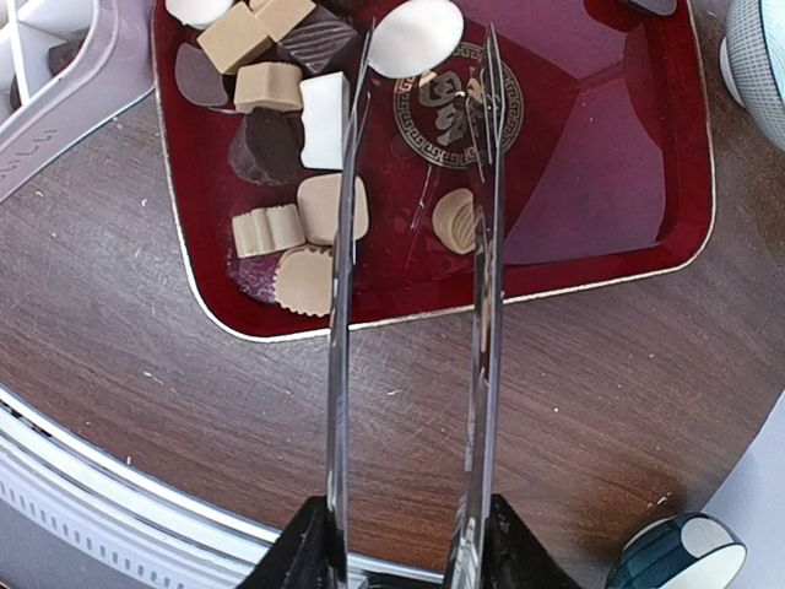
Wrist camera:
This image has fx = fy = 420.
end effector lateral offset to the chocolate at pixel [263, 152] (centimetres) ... left by 5.0
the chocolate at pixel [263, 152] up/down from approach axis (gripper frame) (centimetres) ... up by 7.7
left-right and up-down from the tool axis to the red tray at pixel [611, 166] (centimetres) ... right by 9.7, then up by 7.2
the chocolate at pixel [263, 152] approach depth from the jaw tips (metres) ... 0.083
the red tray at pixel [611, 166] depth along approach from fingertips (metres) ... 0.118
